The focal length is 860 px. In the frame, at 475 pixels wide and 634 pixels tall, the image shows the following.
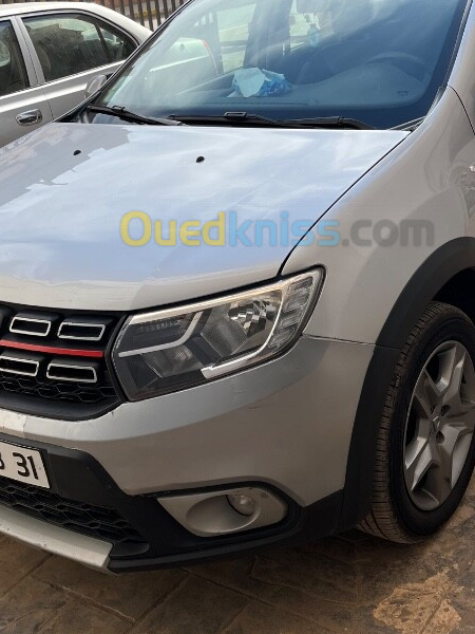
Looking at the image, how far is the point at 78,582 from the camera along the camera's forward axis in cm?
269

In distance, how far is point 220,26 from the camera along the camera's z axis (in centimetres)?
339

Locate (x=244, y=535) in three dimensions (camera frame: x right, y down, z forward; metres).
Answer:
(0.02, 0.52, 2.15)

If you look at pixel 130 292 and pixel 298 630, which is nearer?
pixel 130 292

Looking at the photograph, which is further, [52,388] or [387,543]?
[387,543]

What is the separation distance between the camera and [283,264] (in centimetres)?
199

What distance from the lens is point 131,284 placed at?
6.62ft

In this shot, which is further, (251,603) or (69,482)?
(251,603)

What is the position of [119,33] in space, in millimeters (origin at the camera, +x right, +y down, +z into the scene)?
(-850, -2037, 6065)

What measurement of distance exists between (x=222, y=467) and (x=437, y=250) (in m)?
0.81

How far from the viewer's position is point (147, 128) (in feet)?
9.45

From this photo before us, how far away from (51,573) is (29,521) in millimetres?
503

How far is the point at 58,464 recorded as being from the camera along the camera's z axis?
207 cm

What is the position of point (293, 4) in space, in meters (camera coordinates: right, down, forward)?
(0.21, -1.17, 3.13)

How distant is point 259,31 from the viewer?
3181mm

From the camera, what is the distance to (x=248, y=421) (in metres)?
1.98

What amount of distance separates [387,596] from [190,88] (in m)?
1.85

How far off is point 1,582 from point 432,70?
79.9 inches

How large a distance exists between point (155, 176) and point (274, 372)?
78 cm

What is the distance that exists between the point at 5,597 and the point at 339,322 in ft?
4.52

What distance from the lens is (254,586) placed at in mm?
2561
